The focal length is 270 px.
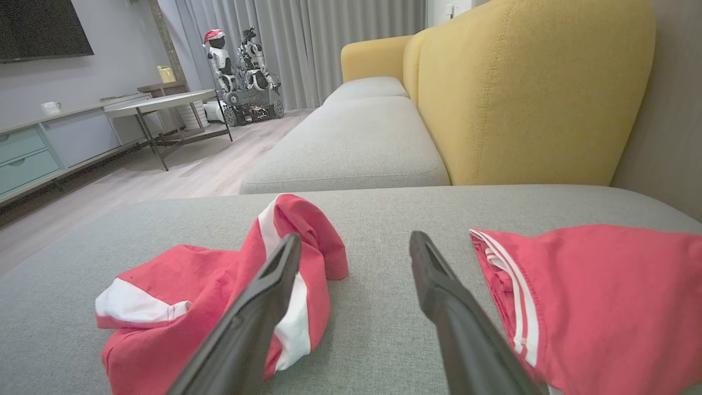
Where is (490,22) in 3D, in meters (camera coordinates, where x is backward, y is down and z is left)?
(-0.484, -0.364, -0.256)

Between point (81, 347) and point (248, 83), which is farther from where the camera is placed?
point (248, 83)

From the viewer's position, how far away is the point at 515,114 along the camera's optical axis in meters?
0.495

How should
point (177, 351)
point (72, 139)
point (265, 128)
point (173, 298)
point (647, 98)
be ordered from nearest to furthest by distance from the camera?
point (177, 351) < point (173, 298) < point (647, 98) < point (72, 139) < point (265, 128)

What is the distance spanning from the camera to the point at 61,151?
5.787 feet

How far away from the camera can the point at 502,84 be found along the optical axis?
0.480m

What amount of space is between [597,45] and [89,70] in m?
3.357

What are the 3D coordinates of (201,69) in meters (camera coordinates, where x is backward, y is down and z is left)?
(-3.563, -2.014, 2.018)

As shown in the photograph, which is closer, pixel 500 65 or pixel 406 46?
pixel 500 65

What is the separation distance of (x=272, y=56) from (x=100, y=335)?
392.9 cm

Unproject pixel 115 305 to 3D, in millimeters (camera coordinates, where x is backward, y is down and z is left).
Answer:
(-236, 77, 212)

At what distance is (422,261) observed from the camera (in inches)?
3.58

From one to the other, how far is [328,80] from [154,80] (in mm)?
1988

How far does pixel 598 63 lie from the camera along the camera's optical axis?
433mm

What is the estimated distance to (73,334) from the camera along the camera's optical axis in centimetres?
27.9

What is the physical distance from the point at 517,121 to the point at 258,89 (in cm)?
335.4

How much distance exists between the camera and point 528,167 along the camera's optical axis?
1.761 ft

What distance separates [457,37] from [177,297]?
79.4cm

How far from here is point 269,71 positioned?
326.4 centimetres

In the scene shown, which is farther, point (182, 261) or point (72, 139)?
point (72, 139)

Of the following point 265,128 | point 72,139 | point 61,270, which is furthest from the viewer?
point 265,128

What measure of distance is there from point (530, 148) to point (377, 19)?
11.200 ft

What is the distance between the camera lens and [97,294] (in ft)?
1.065
